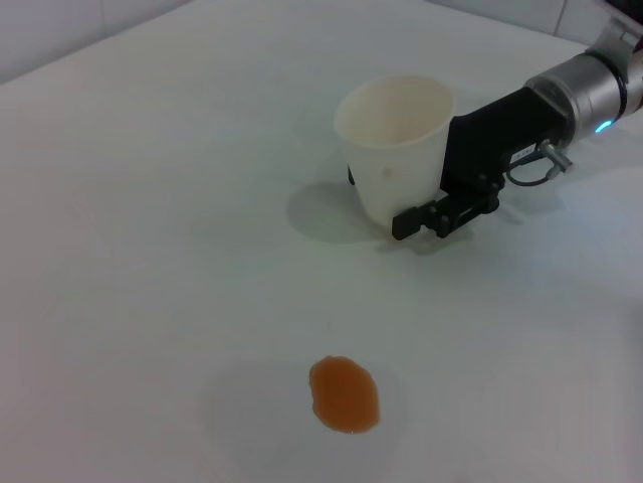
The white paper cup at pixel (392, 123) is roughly 2.5 in across.
